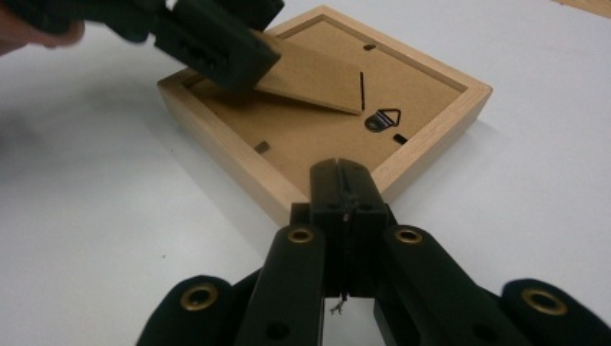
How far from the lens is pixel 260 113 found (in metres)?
0.15

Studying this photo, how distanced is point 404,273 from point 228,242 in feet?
0.31

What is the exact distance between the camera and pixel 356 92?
15.3 centimetres

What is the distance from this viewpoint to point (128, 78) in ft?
0.69

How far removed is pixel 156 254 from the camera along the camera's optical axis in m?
0.13

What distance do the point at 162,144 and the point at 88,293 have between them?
0.08 meters

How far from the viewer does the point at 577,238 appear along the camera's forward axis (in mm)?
137

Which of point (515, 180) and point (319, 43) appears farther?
point (319, 43)

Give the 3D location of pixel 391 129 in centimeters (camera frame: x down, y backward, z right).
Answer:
(-2.0, -14.1, 3.9)

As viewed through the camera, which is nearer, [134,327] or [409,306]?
[409,306]

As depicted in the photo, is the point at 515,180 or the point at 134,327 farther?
the point at 515,180

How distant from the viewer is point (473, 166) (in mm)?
162

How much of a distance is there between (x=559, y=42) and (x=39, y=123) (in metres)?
0.36

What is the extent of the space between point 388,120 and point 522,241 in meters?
0.08

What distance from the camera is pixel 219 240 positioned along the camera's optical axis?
13.8 centimetres

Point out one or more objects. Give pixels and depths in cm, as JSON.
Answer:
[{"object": "stand", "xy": [317, 78], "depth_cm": 14.7}]

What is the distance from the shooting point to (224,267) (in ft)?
0.43

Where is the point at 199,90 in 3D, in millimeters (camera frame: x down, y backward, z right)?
(-42, -158, -53)
